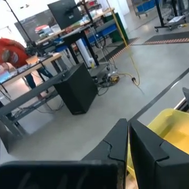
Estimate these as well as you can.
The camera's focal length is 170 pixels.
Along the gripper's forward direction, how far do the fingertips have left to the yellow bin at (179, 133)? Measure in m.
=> Approximately 0.279 m.
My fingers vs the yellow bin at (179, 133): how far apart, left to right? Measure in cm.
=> It comes to 16.0 cm to the right.
